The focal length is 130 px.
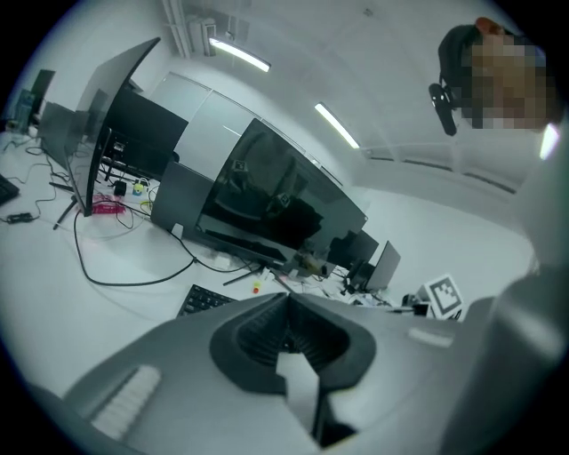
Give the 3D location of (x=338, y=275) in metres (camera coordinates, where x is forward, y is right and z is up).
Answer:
(1.088, 0.448, -0.422)

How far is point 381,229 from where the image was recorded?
7.912ft

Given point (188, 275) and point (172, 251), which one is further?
point (172, 251)

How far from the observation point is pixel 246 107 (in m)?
2.12

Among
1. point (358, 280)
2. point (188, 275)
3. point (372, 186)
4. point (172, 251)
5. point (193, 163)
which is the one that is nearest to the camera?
point (188, 275)

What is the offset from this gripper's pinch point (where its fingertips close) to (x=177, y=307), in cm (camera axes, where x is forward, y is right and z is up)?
(11.3, -25.2, -12.6)

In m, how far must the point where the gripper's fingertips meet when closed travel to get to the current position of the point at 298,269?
0.45

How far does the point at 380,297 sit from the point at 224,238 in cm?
138.2

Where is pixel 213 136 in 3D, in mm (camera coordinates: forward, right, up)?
(2108, -1408, 1749)

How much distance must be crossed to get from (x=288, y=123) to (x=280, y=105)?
0.46 metres

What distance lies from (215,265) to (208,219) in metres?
0.18

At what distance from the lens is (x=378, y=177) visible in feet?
9.66

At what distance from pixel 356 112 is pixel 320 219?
315.6 centimetres

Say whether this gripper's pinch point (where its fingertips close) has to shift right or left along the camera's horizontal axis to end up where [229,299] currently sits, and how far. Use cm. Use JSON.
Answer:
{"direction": "left", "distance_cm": 15.8}

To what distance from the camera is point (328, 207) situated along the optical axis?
479 mm

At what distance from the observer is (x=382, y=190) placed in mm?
2722

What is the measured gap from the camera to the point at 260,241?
1.411 feet

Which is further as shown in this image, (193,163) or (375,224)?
(375,224)

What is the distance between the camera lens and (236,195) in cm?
35.2

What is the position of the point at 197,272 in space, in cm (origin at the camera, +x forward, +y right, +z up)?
(35.8, -27.5, -14.1)

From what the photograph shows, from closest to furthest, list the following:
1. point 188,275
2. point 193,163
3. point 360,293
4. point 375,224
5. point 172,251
point 188,275
point 172,251
point 360,293
point 193,163
point 375,224

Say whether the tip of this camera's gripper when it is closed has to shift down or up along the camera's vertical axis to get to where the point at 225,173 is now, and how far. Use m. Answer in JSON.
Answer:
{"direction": "up", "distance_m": 0.194}

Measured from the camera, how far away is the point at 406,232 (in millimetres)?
1996

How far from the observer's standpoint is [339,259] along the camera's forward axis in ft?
2.03

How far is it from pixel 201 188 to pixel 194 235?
7.10 inches

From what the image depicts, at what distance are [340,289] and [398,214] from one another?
245.6 centimetres

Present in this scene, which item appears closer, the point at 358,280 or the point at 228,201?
the point at 228,201
